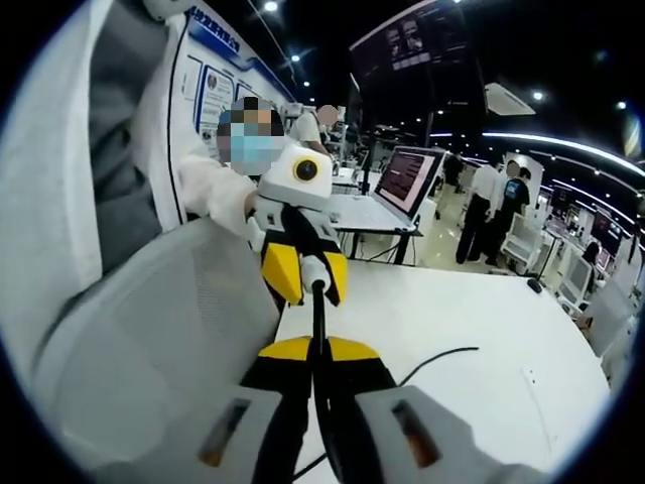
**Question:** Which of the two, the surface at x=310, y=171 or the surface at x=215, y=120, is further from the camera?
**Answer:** surface at x=215, y=120

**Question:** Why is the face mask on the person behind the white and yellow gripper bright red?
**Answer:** The face mask isn't red; it is light blue.

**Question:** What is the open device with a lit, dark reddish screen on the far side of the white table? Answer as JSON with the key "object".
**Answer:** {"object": "laptop"}

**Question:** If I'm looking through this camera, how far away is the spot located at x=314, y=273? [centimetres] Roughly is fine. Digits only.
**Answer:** 14

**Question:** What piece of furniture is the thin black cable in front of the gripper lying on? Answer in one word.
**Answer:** Table

